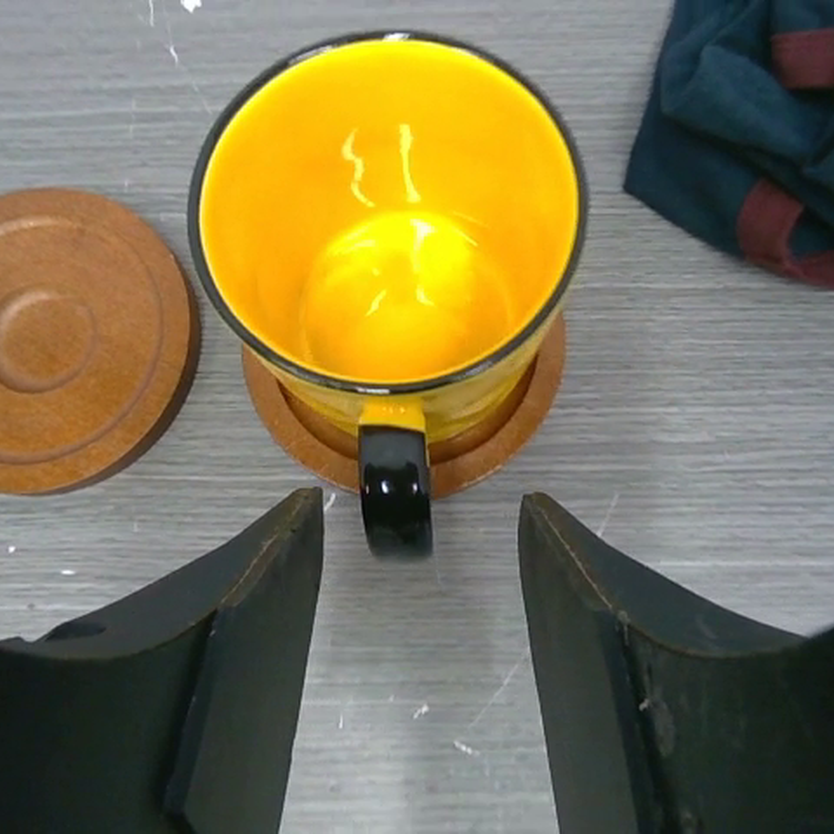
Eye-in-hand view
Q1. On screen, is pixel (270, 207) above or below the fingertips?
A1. above

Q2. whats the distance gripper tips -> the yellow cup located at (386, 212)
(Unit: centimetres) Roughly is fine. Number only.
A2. 10

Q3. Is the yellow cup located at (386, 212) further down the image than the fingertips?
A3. no

